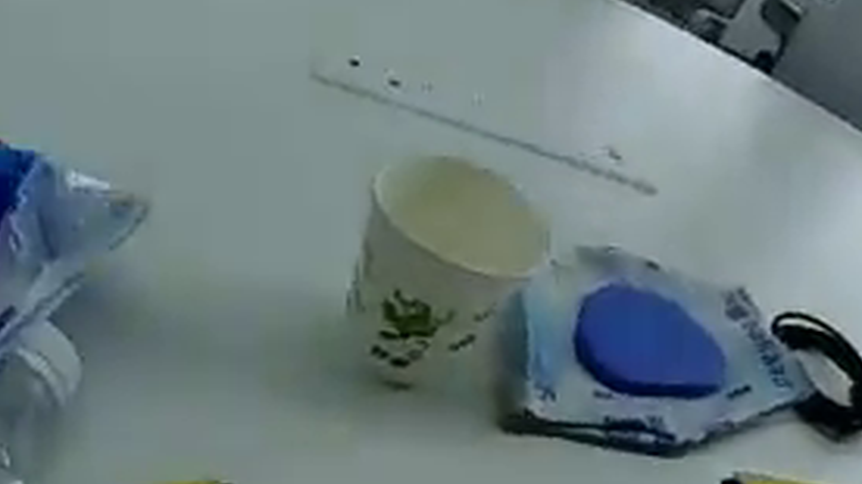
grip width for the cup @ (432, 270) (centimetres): 6
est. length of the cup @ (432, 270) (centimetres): 9
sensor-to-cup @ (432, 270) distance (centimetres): 23
